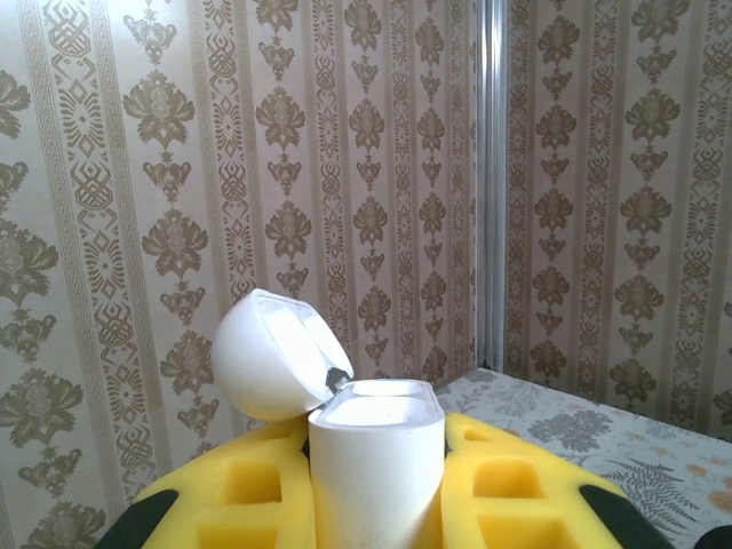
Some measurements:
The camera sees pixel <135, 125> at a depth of 43.3 centimeters.
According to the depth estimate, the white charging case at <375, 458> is 6.0 centimeters from the camera.
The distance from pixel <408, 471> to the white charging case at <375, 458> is 0.5 centimeters.
